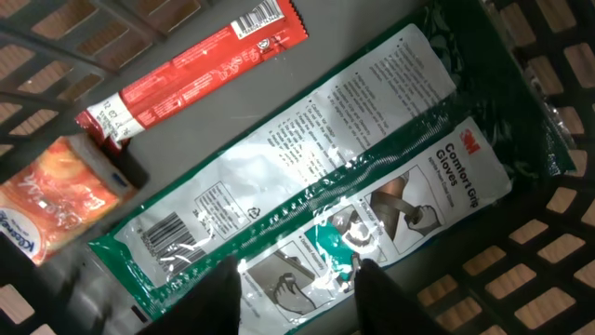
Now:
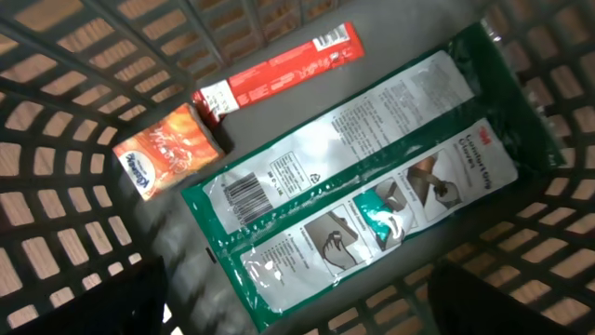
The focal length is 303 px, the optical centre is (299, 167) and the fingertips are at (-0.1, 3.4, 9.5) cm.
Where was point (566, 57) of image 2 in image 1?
[588, 30]
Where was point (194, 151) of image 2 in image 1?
[85, 200]
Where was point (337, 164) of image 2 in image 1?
[281, 193]
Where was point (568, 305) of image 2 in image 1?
out of view
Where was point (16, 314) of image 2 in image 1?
out of view
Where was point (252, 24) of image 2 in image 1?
[121, 18]
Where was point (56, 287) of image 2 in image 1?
out of view
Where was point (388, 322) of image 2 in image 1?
out of view
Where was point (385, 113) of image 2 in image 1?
[337, 123]
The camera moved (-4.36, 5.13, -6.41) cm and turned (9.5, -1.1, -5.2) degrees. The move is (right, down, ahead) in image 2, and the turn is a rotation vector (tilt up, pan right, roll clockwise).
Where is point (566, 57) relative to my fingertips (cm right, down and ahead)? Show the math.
Same point in image 1: (588, 30)
Lens distortion: small
Without the rotation = (588, 30) rotated by (-9.5, 1.1, 5.2) degrees = (593, 110)
Disparity in y = 110 - 57 = 53 px
Pixels from centre = 110 - 167 = -57 px
Depth = (focal length × move down - pixels from centre × move ahead) / disparity = (303 × 5.13 - (-57) × (-6.41)) / 53 = (1554.39 - 365.37) / 53 = 1189.02 / 53 = 22.4 cm
Right of the camera ≈ 20.0 cm
Down from the camera ≈ -8.3 cm
From the fingertips = (right, down, depth) - fingertips = (20.0, -8.3, 22.4) - (-0.1, 3.4, 9.5) = (20.1, -11.7, 12.9) cm
Would the fingertips close on that exact spot? no
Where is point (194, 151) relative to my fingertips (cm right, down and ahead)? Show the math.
Same point in image 1: (85, 200)
Lens distortion: small
Without the rotation = (85, 200) rotated by (-9.5, 1.1, 5.2) degrees = (84, 231)
Disparity in x = 84 - 194 = -110 px
Pixels from centre = 84 - 299 = -215 px
Depth = (focal length × move right - pixels from centre × move ahead) / disparity = (303 × (-4.36) - (-215) × (-6.41)) / (-110) = (-1321.08 - 1378.15) / (-110) = -2699.23 / (-110) = 24.5 cm
Right of the camera = (x - centre x) × depth / focal length = (194 - 299) × 24.5 / 303 = -8.5 cm
Down from the camera = (y - centre y) × depth / focal length = (151 - 167) × 24.5 / 303 = -1.3 cm
From the fingertips = (right, down, depth) - fingertips = (-8.5, -1.3, 24.5) - (-0.1, 3.4, 9.5) = (-8.4, -4.7, 15.0) cm
Would the fingertips close on that exact spot? no
